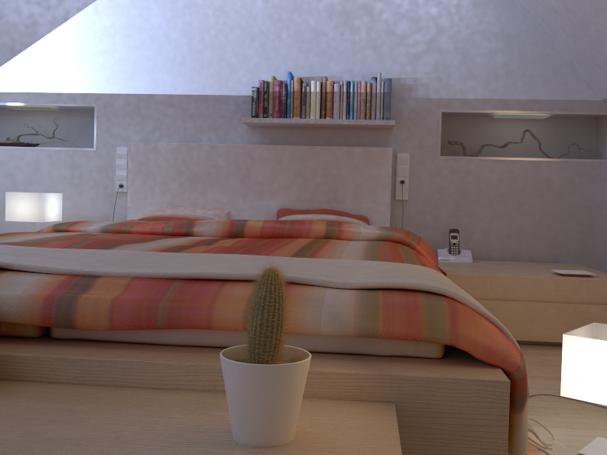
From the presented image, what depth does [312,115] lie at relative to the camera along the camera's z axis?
4.11 meters

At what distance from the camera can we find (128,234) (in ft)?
10.7

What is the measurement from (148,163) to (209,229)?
4.13 feet

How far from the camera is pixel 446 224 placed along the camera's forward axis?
14.0ft

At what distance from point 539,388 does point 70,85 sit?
3389 millimetres

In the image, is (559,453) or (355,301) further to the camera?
(559,453)

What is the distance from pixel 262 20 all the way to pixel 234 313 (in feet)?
10.7

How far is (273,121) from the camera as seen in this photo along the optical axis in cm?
410

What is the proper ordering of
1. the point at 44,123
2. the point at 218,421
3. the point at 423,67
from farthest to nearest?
the point at 44,123, the point at 423,67, the point at 218,421

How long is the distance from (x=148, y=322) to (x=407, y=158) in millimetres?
3045

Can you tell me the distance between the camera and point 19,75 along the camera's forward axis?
4465mm

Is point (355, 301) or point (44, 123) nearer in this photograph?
point (355, 301)

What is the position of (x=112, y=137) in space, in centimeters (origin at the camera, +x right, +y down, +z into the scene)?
(-124, -59, 443)

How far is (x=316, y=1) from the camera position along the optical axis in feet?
14.0

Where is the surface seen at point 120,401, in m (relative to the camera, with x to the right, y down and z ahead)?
(-0.33, 0.31, 1.25)

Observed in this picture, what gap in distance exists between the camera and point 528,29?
416cm

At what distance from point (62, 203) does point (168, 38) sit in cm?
127

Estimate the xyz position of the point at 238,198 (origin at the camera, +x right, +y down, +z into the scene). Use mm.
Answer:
(-405, -181, 4266)

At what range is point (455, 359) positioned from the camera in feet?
4.70

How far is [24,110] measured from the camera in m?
4.78

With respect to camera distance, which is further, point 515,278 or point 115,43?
point 115,43

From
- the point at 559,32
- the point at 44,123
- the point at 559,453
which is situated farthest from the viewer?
the point at 44,123

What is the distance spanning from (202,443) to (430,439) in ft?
1.51
